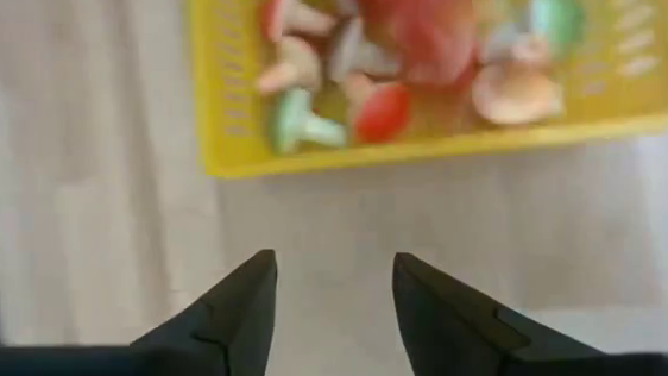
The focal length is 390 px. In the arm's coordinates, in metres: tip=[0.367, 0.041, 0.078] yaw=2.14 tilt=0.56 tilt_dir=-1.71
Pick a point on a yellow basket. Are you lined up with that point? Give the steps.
Yellow basket: pixel (622, 73)
Spot straight below the gripper: (398, 240)
Gap right in the picture ≈ 0.075 m
Gap up in the picture ≈ 0.058 m
Picture right, in the arm's axes = (cos(yaw), sin(yaw)) = (cos(2.14), sin(2.14)) = (-0.539, 0.842)
Picture up, in the arm's axes = (-sin(yaw), cos(yaw)) = (-0.842, -0.539)
Move = gap right * picture right + gap up * picture up = 0.075 * (-0.539, 0.842) + 0.058 * (-0.842, -0.539) = (-0.089, 0.032) m
Goal = tip + move = (0.367, 0.041) + (-0.089, 0.032) = (0.278, 0.073) m
Distance to move = sqrt((-0.089)^2 + 0.032^2) = 0.095 m
Lined up (within 0.02 m)? 0.095 >= 0.02, so no
